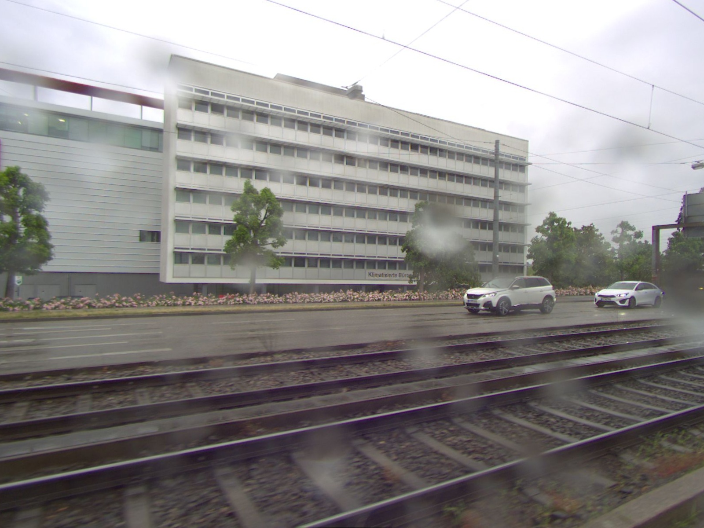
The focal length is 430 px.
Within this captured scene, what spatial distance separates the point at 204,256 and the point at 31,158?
28.0 meters

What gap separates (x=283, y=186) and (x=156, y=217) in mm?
21688

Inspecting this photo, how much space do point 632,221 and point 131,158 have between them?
205 ft

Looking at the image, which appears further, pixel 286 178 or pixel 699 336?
pixel 286 178

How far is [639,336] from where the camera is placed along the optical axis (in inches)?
405

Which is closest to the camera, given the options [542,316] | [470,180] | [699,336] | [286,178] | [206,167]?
[699,336]

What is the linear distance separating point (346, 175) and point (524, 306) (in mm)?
42706

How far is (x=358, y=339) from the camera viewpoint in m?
9.55

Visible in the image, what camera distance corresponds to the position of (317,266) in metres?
57.3

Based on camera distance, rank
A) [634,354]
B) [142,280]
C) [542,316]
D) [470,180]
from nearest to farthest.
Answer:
[634,354]
[542,316]
[142,280]
[470,180]

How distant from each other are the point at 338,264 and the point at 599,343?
50166 millimetres

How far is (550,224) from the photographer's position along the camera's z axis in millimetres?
35305

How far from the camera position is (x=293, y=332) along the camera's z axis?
11.2 meters

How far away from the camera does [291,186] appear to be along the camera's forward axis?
182ft

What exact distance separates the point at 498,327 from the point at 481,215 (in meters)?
63.2

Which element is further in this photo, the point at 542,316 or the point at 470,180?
the point at 470,180

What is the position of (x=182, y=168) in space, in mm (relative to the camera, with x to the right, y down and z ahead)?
(-19318, -10457, 49252)

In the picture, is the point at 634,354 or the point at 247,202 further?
the point at 247,202

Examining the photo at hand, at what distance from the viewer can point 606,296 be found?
2350cm

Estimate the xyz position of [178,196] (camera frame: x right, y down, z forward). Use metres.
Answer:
(-19.68, -7.39, 49.03)

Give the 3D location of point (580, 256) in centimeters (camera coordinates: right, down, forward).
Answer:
(3029, -91, 5759)

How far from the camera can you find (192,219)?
49.9m

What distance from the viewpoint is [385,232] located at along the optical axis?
62.7 metres
